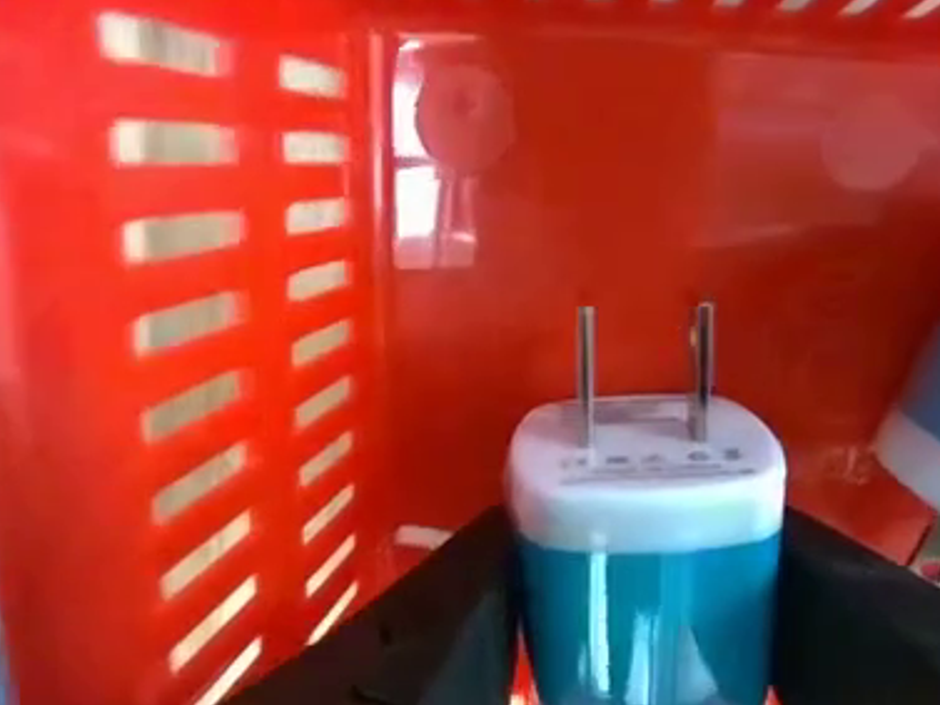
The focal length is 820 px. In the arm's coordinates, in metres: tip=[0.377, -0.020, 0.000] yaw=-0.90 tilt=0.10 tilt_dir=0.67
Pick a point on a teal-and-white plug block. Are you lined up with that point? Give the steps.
Teal-and-white plug block: at (647, 604)
Spot straight below the gripper: (652, 547)
Offset right in the picture ≈ -0.002 m
Offset up in the picture ≈ 0.002 m
Picture right, in the arm's axes = (cos(yaw), sin(yaw)) = (cos(-0.90), sin(-0.90)) = (0.622, -0.783)
Picture up, in the arm's axes = (-sin(yaw), cos(yaw)) = (0.783, 0.622)
Move = offset right · picture right + offset up · picture up = -0.002 · (0.622, -0.783) + 0.002 · (0.783, 0.622) = (0.000, 0.003) m
New position = tip + move = (0.377, -0.020) + (0.000, 0.003) = (0.377, -0.017) m
Distance to move = √(0.000² + 0.003²) = 0.003 m
Lined up (within 0.02 m)? 0.003 < 0.02, so yes
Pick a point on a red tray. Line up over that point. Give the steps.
Red tray: at (155, 342)
Spot straight below the gripper: (652, 547)
Offset right in the picture ≈ -0.045 m
Offset up in the picture ≈ 0.033 m
Picture right, in the arm's axes = (cos(yaw), sin(yaw)) = (cos(-0.90), sin(-0.90)) = (0.622, -0.783)
Picture up, in the arm's axes = (-sin(yaw), cos(yaw)) = (0.783, 0.622)
Move = offset right · picture right + offset up · picture up = -0.045 · (0.622, -0.783) + 0.033 · (0.783, 0.622) = (-0.002, 0.056) m
New position = tip + move = (0.377, -0.020) + (-0.002, 0.056) = (0.375, 0.036) m
Distance to move = √((-0.002)² + 0.056²) = 0.056 m
Lined up before moving (within 0.02 m)? 0.056 ≥ 0.02, so no
